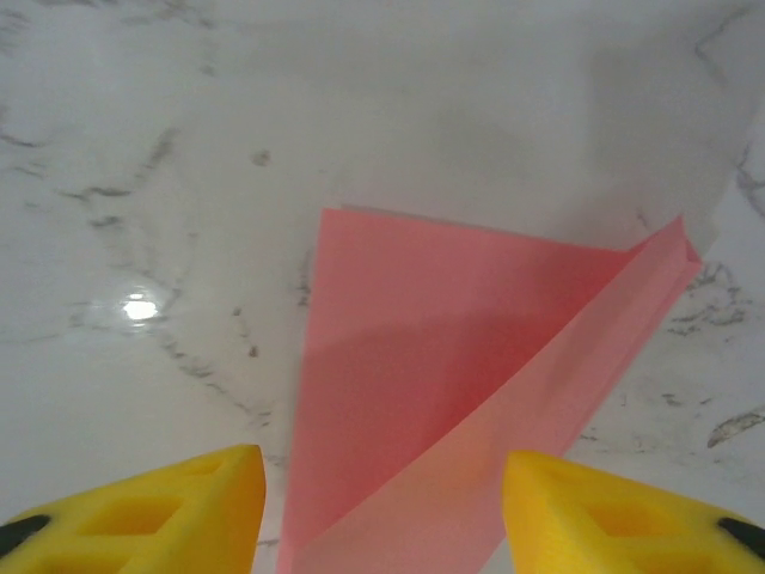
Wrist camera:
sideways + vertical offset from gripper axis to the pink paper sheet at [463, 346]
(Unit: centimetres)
right: 1.8cm; up: 1.4cm
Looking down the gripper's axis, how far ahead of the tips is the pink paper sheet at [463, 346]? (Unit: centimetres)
about 2.4cm
